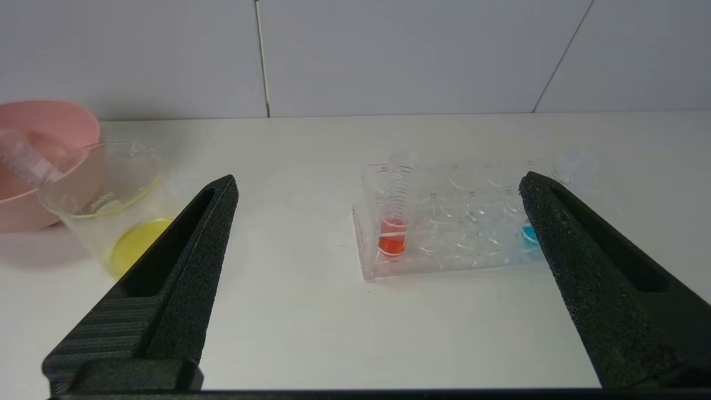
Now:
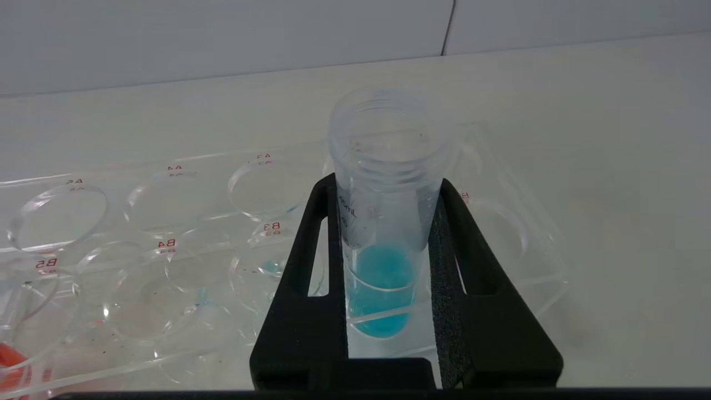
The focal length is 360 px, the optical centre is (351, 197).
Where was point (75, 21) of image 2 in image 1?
[325, 82]
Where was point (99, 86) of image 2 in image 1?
[317, 115]
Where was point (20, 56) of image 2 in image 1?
[287, 98]
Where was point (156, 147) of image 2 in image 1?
[360, 154]
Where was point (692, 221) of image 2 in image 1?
[657, 214]
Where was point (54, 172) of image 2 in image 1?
[311, 163]
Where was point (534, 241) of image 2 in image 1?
hidden
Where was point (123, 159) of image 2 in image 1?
[344, 159]
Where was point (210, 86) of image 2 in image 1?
[378, 120]
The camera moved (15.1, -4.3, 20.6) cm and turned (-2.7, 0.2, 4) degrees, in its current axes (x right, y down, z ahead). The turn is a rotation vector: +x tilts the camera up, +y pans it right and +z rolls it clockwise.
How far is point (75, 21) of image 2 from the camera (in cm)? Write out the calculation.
In image 1: (325, 82)
Lens distortion: small
With the camera's turn undone = (325, 82) rotated by (2.7, -0.2, -4) degrees = (315, 65)
Disparity in x = 315 − 75 = 240 px
Pixels from centre = 315 − 351 = -36 px
Depth = (focal length × move right − pixels from centre × move ahead) ÷ disparity = (360 × 15.1 − (-36) × 20.6) ÷ 240 = (5436 − (-741.6)) ÷ 240 = 6177.6 ÷ 240 = 25.7 cm
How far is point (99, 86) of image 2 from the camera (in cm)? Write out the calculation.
In image 1: (317, 115)
Lens distortion: small
With the camera's turn undone = (317, 115) rotated by (2.7, -0.2, -4) degrees = (309, 100)
Disparity in x = 309 − 99 = 210 px
Pixels from centre = 309 − 351 = -42 px
Depth = (focal length × move right − pixels from centre × move ahead) ÷ disparity = (360 × 15.1 − (-42) × 20.6) ÷ 210 = (5436 − (-865.2)) ÷ 210 = 6301.2 ÷ 210 = 30.0 cm
